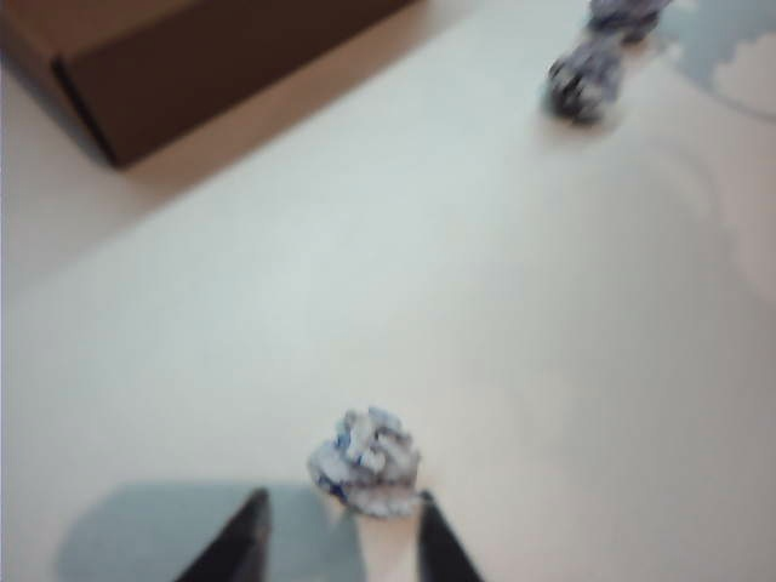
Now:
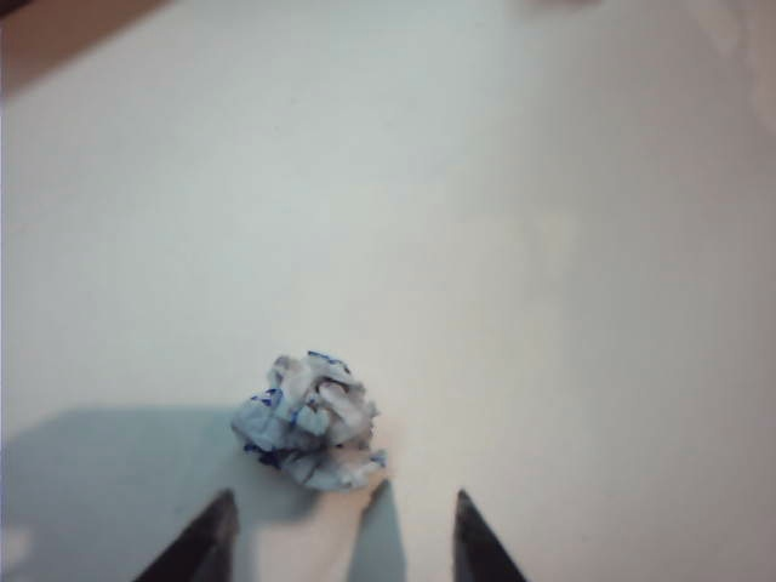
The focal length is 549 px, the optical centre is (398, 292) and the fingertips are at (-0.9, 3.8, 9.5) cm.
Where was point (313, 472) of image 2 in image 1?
[371, 501]
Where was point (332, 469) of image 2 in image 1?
[385, 500]
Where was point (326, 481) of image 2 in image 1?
[381, 509]
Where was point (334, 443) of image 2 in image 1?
[387, 479]
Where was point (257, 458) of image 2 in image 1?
[327, 490]
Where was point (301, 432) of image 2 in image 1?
[363, 469]
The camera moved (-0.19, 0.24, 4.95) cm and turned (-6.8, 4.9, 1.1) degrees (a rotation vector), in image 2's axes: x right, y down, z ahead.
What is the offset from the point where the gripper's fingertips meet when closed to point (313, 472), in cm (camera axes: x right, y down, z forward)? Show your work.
Same point in image 1: (371, 501)
Lens distortion: small
Without the rotation = (371, 501) rotated by (6.8, -4.9, -1.1) degrees = (329, 431)
Disparity in y = 431 - 472 = -41 px
Pixels from centre = 431 - 292 = 139 px
Depth = (focal length * move down - pixels from centre * move ahead) / disparity = (549 * 0.24 - 139 * 4.95) / (-41) = (131.76 - 688.05) / (-41) = -556.29 / (-41) = 13.6 cm
Right of the camera = (x - centre x) * depth / focal length = (313 - 398) * 13.6 / 549 = -2.1 cm
Down from the camera = (y - centre y) * depth / focal length = (472 - 292) * 13.6 / 549 = 4.5 cm
Offset = (right, down, depth) - fingertips = (-2.1, 4.5, 13.6) - (-0.9, 3.8, 9.5) = (-1.2, 0.7, 4.1) cm
Is that point where the fingertips would close? no
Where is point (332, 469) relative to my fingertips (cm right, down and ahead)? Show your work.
Same point in image 1: (385, 500)
Lens distortion: small
Without the rotation = (385, 500) rotated by (6.8, -4.9, -1.1) degrees = (342, 430)
Disparity in y = 430 - 469 = -39 px
Pixels from centre = 430 - 292 = 138 px
Depth = (focal length * move down - pixels from centre * move ahead) / disparity = (549 * 0.24 - 138 * 4.95) / (-39) = (131.76 - 683.1) / (-39) = -551.34 / (-39) = 14.1 cm
Right of the camera = (x - centre x) * depth / focal length = (332 - 398) * 14.1 / 549 = -1.7 cm
Down from the camera = (y - centre y) * depth / focal length = (469 - 292) * 14.1 / 549 = 4.5 cm
Offset = (right, down, depth) - fingertips = (-1.7, 4.5, 14.1) - (-0.9, 3.8, 9.5) = (-0.8, 0.7, 4.6) cm
Is that point where the fingertips would close? no
